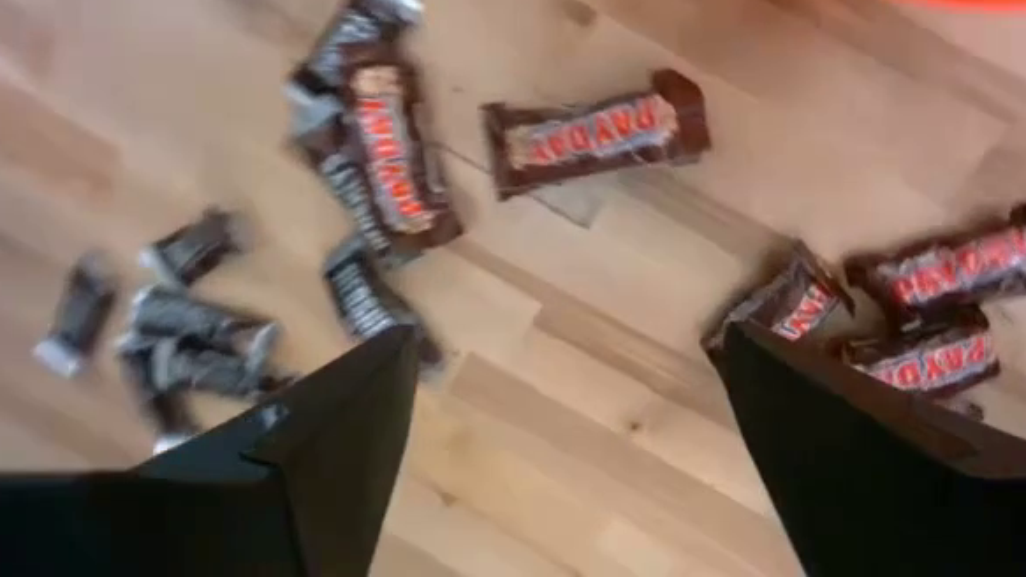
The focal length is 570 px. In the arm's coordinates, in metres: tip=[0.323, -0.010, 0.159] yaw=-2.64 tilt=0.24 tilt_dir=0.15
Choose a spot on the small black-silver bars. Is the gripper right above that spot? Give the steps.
Small black-silver bars: pixel (164, 322)
Going straight down, the gripper lands at: (636, 199)
Offset right in the image: about -0.253 m
Offset up in the image: about -0.074 m
Image right, in the arm's axes = (cos(yaw), sin(yaw)) = (cos(-2.64), sin(-2.64)) = (-0.877, -0.481)
Image up, in the arm's axes = (-sin(yaw), cos(yaw)) = (0.481, -0.877)
Move = offset right * image right + offset up * image up = -0.253 * (-0.877, -0.481) + (-0.074) * (0.481, -0.877) = (0.186, 0.187) m
Target = tip + move = (0.323, -0.010) + (0.186, 0.187) = (0.509, 0.177) m
Distance to move = sqrt(0.186^2 + 0.187^2) = 0.264 m
Lined up (within 0.02 m)? 0.264 >= 0.02, so no
